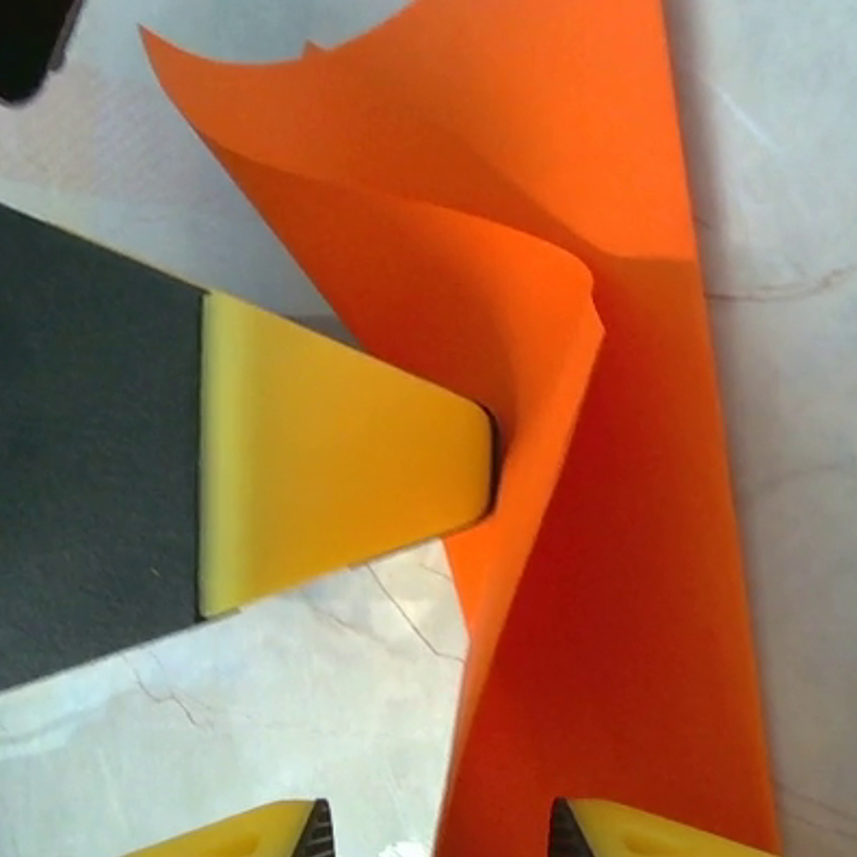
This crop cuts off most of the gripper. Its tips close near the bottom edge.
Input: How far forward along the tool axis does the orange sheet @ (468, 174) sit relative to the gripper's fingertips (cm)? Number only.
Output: 5.6
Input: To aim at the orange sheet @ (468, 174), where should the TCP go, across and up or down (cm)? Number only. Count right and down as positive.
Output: +0.4, -6.4
